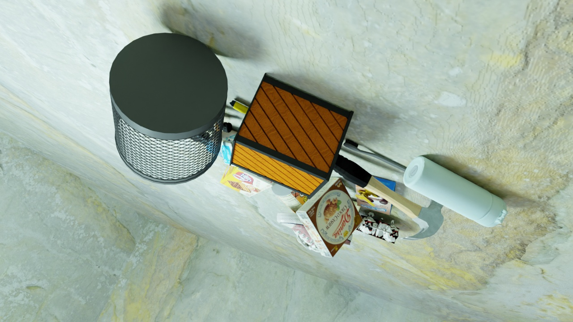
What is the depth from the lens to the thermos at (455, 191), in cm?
79.6
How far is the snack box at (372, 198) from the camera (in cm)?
100.4
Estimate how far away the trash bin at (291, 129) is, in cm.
76.6
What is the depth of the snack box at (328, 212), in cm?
103.3
